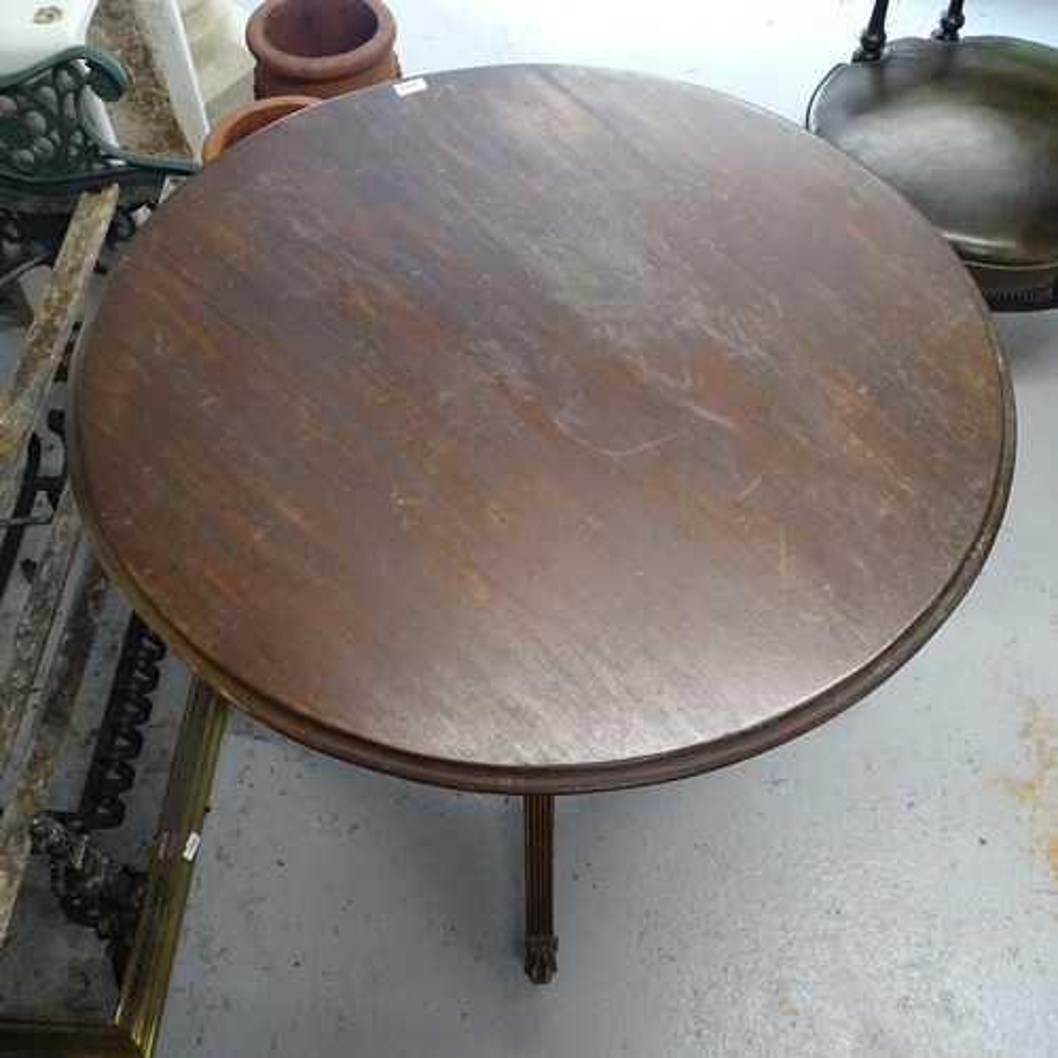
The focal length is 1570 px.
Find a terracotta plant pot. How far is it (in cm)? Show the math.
Location: (250, 121)
Opposite edges: (202, 147), (314, 96)
Size in pixels = sqrt((314 - 202)^2 + (147 - 96)^2) = 123 px
Actual size ≈ 20.5 cm
Distance from the camera = focal length * actual size / size in pixels = 1570 * 20.5 / 123 = 261.7 cm
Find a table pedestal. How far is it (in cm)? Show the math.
Location: (540, 889)
Opposite edges: (536, 796), (540, 982)
Size in pixels = sqrt((540 - 536)^2 + (982 - 796)^2) = 186 px
Actual size ≈ 24.4 cm
Distance from the camera = focal length * actual size / size in pixels = 1570 * 24.4 / 186 = 206.0 cm
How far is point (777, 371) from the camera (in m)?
1.830
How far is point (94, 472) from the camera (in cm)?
174.5
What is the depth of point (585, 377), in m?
1.833
